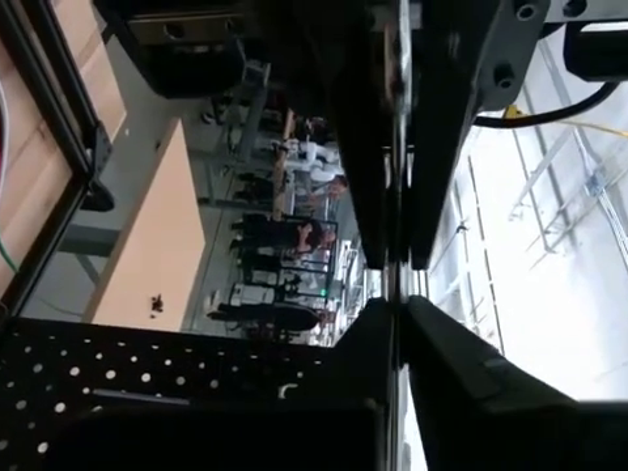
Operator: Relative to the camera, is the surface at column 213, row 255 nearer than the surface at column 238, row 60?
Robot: No
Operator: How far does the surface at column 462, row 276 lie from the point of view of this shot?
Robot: Approximately 3.86 metres
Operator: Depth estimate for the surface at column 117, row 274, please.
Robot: Approximately 1.10 metres
